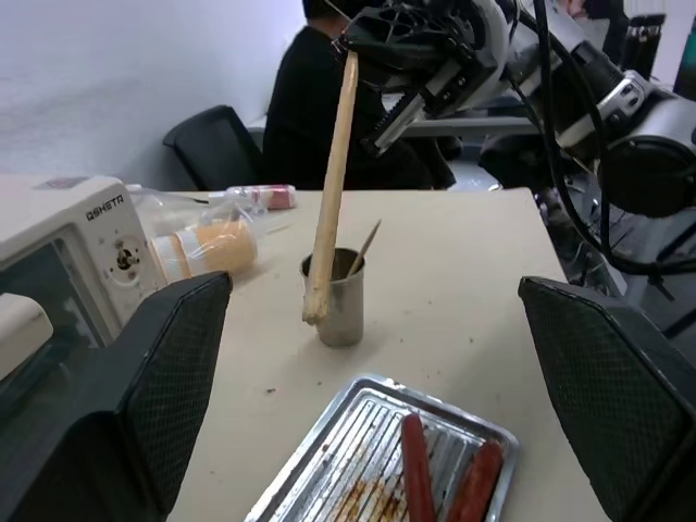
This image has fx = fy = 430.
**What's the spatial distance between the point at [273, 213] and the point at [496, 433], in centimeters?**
Best guess: 51.6 cm.

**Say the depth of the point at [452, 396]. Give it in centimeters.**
36.8 cm or so.

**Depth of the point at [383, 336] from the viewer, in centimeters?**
It's about 44.4 cm away.

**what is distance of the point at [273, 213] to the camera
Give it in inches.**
The depth is 28.7 in.

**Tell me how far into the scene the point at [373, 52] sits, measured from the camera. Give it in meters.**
Close to 0.219 m.

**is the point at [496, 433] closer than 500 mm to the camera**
Yes.

